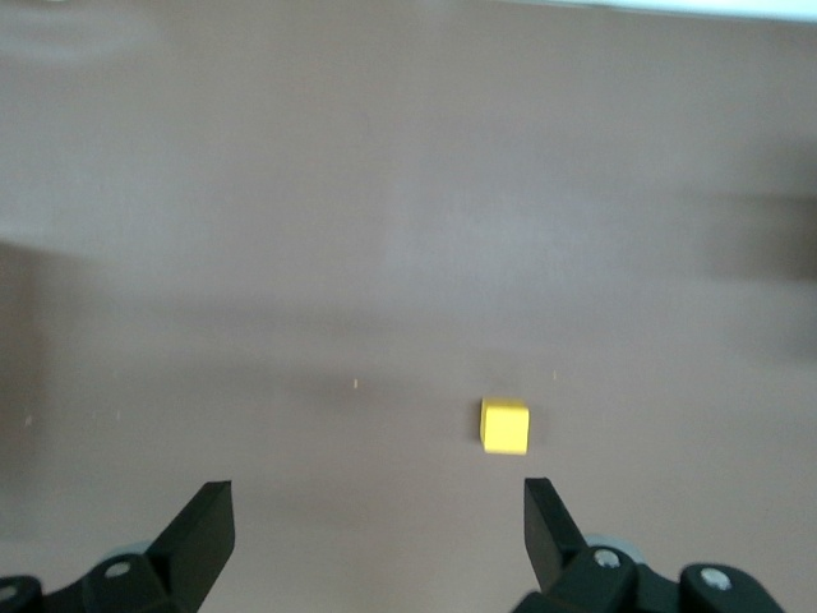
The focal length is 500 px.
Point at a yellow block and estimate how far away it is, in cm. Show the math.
Pixel: (506, 415)
Endpoints: (480, 426), (527, 426)
Apparent span = 527 - 480 = 47 px
Real span: about 5.4 cm
Distance from the camera = focal length * real span / apparent span = 500 * 5.4 / 47 = 57.4 cm
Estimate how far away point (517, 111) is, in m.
0.589
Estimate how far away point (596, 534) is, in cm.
62.2
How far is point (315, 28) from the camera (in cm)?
59.2
